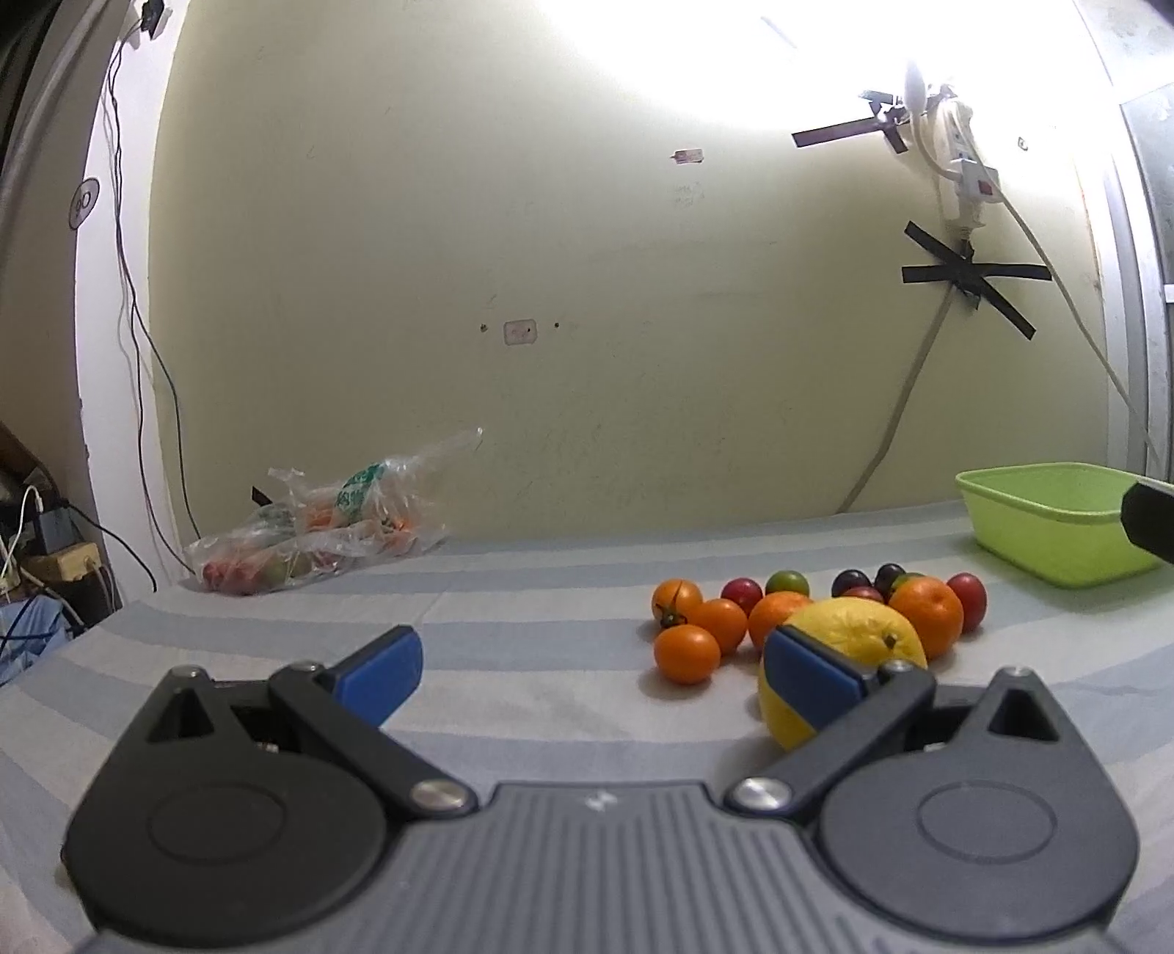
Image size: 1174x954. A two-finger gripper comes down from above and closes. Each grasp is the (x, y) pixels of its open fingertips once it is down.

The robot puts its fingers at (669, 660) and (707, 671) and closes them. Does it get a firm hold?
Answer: No

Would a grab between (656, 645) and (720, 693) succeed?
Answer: Yes

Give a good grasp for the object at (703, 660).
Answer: [[638, 647], [740, 691]]

